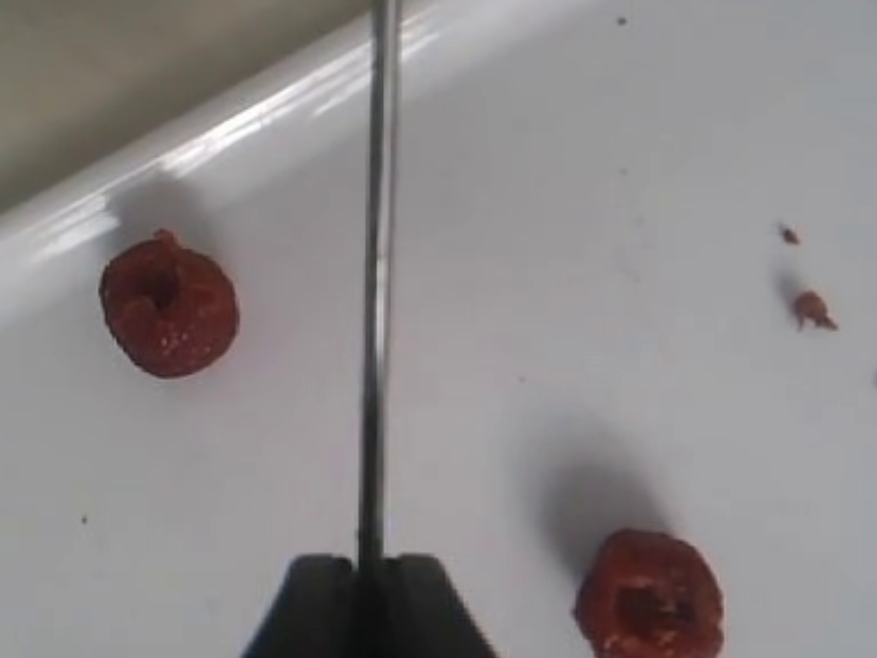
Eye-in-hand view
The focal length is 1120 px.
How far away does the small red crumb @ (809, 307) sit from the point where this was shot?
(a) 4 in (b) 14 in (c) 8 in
c
